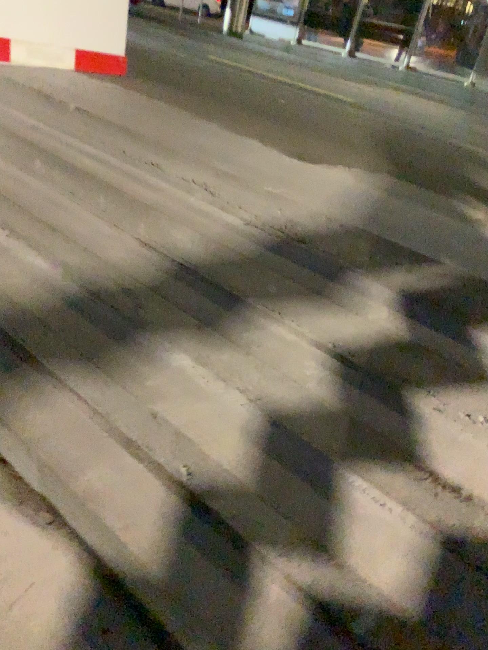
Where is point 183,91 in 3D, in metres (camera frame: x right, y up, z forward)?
(-0.51, 1.93, 4.55)

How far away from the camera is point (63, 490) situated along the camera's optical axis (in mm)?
1563

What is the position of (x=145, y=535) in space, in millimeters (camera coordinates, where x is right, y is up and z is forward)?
(-266, -590, 1448)

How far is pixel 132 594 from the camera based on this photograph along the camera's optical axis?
143 centimetres

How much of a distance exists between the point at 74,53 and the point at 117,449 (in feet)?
11.0

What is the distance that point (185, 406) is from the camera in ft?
5.51

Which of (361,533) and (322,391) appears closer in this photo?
(361,533)

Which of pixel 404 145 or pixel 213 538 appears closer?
pixel 213 538

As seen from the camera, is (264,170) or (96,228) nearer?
(96,228)

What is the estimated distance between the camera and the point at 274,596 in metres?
1.35

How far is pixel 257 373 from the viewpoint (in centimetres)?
170

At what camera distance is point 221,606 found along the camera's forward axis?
51.3 inches

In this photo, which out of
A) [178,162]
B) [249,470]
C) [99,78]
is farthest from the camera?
[99,78]

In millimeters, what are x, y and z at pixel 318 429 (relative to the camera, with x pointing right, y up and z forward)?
(227, -339, 1630)

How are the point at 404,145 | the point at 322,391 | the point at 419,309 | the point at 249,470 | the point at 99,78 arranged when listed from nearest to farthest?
the point at 249,470, the point at 322,391, the point at 419,309, the point at 99,78, the point at 404,145

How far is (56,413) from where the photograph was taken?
1771mm

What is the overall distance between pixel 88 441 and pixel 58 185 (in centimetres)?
142

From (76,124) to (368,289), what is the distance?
191 cm

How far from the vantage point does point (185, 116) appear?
328 centimetres

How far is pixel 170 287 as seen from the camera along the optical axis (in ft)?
6.59

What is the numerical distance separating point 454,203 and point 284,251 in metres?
1.20

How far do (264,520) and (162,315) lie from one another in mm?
827

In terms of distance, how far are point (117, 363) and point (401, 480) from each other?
98 centimetres
